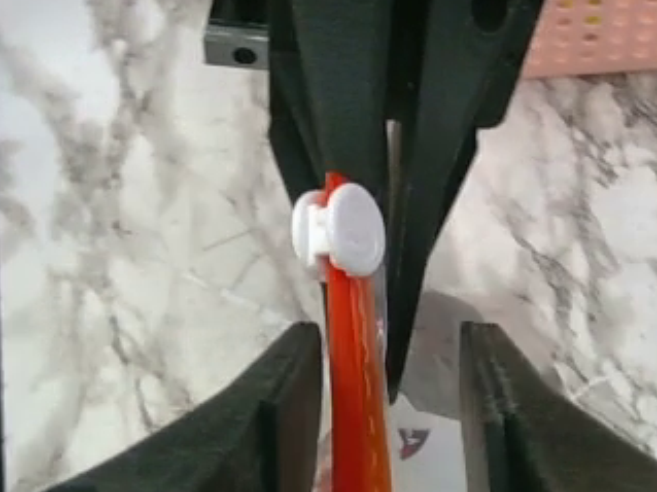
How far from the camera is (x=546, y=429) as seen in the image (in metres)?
0.090

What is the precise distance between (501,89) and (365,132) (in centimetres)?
6.4

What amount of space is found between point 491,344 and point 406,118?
0.050 metres

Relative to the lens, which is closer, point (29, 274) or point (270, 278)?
point (270, 278)

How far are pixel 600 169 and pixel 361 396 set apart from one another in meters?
0.340

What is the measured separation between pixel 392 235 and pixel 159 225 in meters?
0.349

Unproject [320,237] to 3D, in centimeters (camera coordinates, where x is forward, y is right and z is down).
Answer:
(14.7, -0.1, -0.1)

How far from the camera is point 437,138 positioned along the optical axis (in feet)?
0.497

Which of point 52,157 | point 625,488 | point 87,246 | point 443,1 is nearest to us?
point 625,488

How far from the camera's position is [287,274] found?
1.496 feet

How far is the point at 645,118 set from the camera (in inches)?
17.55

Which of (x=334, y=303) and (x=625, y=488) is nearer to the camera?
(x=625, y=488)

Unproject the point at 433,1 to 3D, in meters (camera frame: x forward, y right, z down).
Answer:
(0.144, 0.019, -0.044)

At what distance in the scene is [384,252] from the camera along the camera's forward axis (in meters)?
0.153

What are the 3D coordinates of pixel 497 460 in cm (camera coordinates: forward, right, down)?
(9.2, 1.9, 2.5)

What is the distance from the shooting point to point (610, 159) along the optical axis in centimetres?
44.0

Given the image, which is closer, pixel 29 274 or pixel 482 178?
pixel 482 178

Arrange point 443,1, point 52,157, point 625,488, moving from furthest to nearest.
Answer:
point 52,157 > point 443,1 > point 625,488

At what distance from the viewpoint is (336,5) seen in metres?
0.143

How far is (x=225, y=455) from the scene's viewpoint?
8.6 centimetres

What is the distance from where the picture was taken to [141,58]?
545 millimetres

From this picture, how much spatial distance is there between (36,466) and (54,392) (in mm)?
39

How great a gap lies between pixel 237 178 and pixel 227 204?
1.8cm
